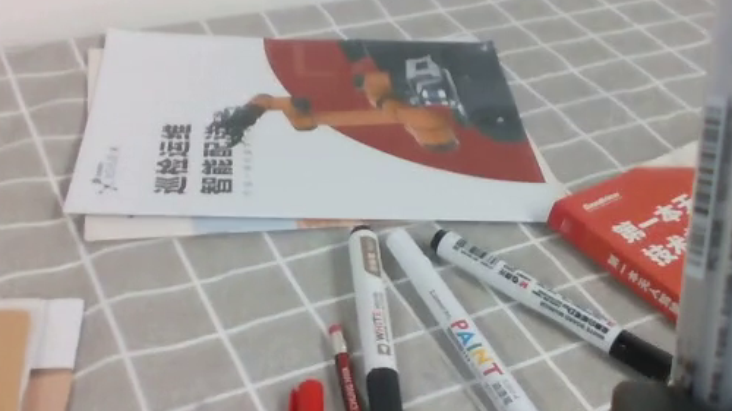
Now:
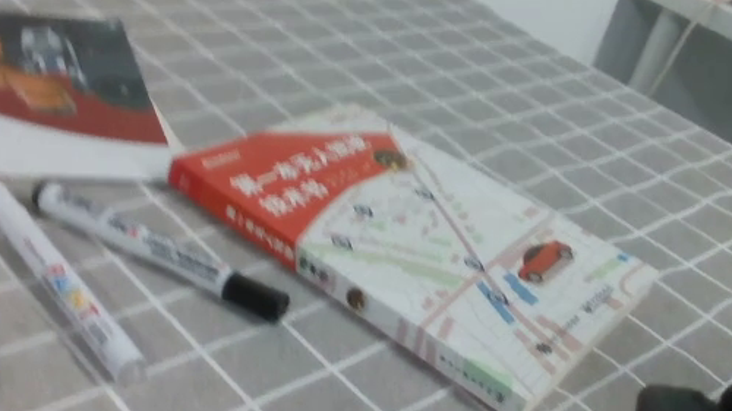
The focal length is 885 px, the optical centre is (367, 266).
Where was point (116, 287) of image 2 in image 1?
[509, 339]
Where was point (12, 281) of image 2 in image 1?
[420, 330]
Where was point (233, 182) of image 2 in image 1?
[615, 227]
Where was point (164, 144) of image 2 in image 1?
[541, 181]
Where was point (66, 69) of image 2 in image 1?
[447, 100]
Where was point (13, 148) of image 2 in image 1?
[409, 189]
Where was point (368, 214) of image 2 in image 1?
out of view
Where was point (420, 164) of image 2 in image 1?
out of view
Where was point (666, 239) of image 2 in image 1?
out of view
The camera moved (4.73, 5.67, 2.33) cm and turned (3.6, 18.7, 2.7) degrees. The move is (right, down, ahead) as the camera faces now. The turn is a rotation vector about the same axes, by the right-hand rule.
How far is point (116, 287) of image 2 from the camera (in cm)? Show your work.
Same point in image 1: (509, 339)
Lens distortion: small
Corrected for the turn = (509, 339) rotated by (-3.6, -18.7, -2.7) degrees = (222, 396)
Parallax in y = 396 - 287 = 109 px
Pixels from centre = 396 - 266 = 130 px
Depth = (focal length * move down - pixels from centre * move ahead) / parallax = (885 * 5.67 - 130 * 2.33) / 109 = (5017.95 - 302.9) / 109 = 4715.05 / 109 = 43.3 cm
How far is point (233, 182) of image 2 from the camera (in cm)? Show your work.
Same point in image 1: (615, 227)
Lens distortion: small
Corrected for the turn = (615, 227) rotated by (-3.6, -18.7, -2.7) degrees = (319, 279)
Parallax in y = 279 - 182 = 97 px
Pixels from centre = 279 - 266 = 13 px
Depth = (focal length * move down - pixels from centre * move ahead) / parallax = (885 * 5.67 - 13 * 2.33) / 97 = (5017.95 - 30.29) / 97 = 4987.66 / 97 = 51.4 cm
